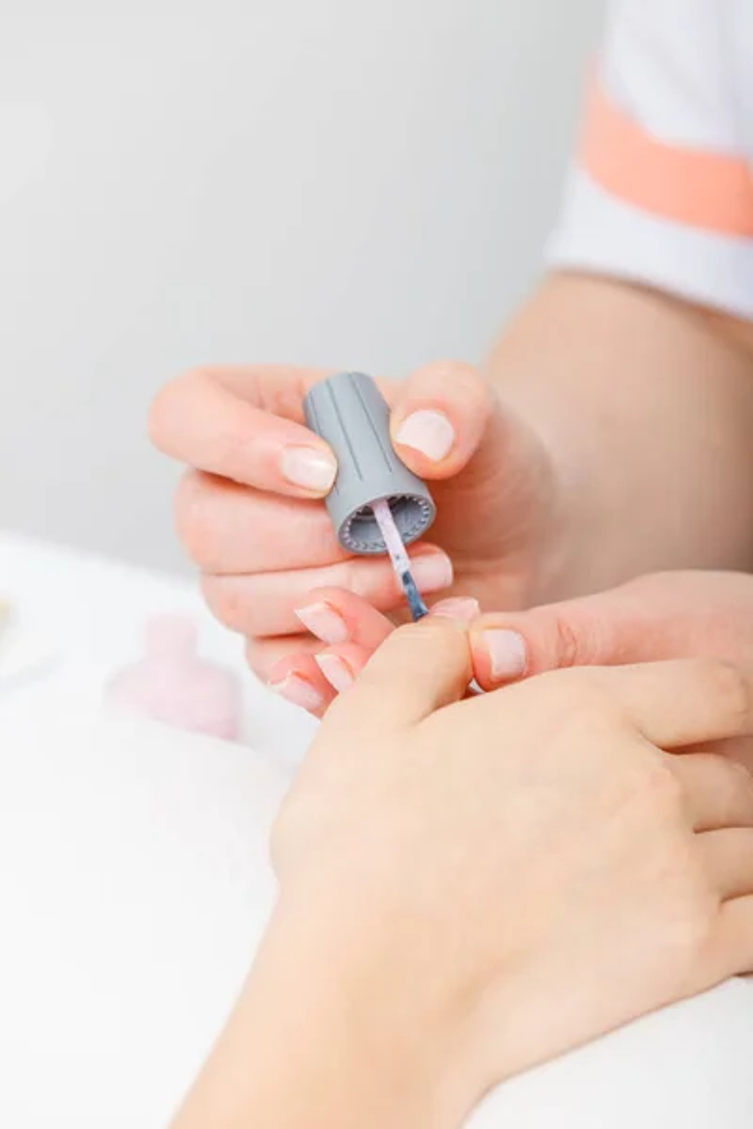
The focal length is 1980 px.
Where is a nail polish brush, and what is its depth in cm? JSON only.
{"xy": [369, 477], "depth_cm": 38.1}
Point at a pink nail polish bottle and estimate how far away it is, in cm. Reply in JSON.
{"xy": [179, 682], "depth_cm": 45.4}
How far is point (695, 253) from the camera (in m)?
0.479
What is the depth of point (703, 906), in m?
0.344
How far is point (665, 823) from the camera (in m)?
0.350
